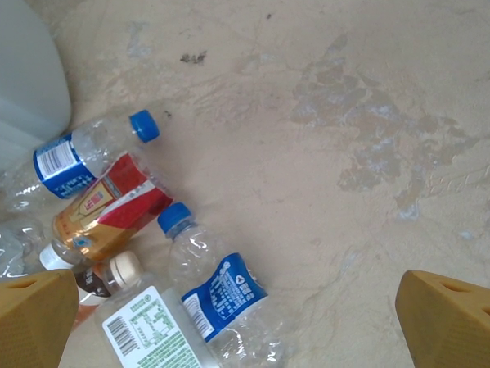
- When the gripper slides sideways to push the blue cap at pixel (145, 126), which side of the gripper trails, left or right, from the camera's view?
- Right.
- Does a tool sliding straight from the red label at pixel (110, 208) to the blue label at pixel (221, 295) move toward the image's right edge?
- Yes.
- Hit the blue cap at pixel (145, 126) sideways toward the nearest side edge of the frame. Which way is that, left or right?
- Left.
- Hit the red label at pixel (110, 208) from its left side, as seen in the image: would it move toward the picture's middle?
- Yes.
